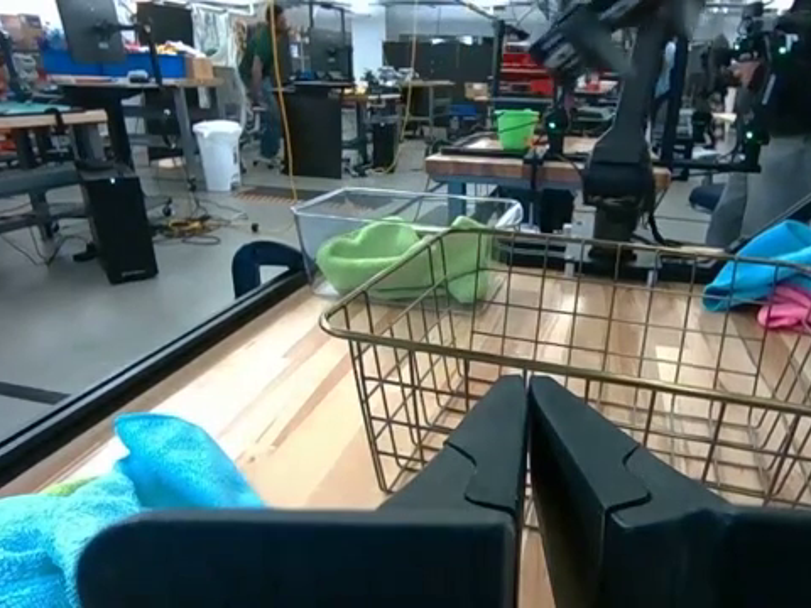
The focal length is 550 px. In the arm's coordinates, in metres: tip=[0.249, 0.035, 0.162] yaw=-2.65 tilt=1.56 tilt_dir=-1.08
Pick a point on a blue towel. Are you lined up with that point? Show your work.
Blue towel: pixel (12, 541)
Where the gripper would land if it went straight down: below the picture
Error right in the picture ~ -0.224 m
Error up in the picture ~ 0.101 m
Picture right, in the arm's axes = (cos(yaw), sin(yaw)) = (cos(-2.65), sin(-2.65)) = (-0.882, -0.472)
Picture up, in the arm's axes = (-sin(yaw), cos(yaw)) = (0.472, -0.882)
Move = error right * picture right + error up * picture up = -0.224 * (-0.882, -0.472) + 0.101 * (0.472, -0.882) = (0.245, 0.017) m
Target = tip + move = (0.249, 0.035) + (0.245, 0.017) = (0.494, 0.052) m
Distance to move = sqrt(0.245**2 + 0.017**2) = 0.246 m
Lined up (within 0.02 m)? 0.246 >= 0.02, so no
